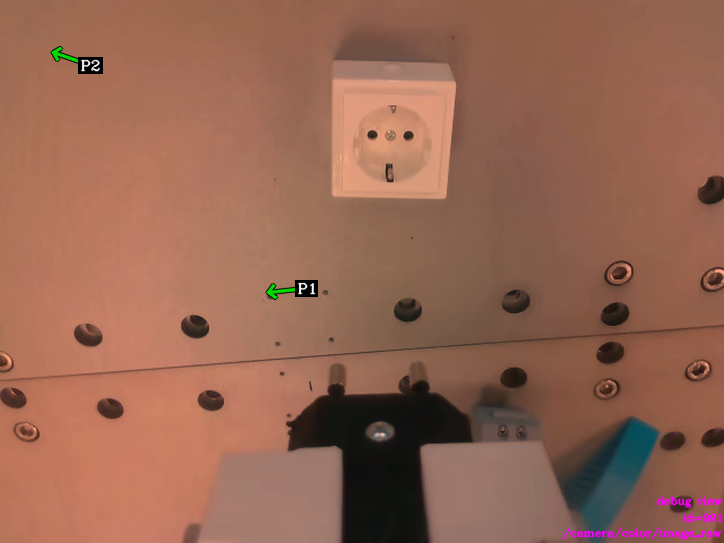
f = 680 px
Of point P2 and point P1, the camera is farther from point P1.
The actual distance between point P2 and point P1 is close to 181 millimeters.
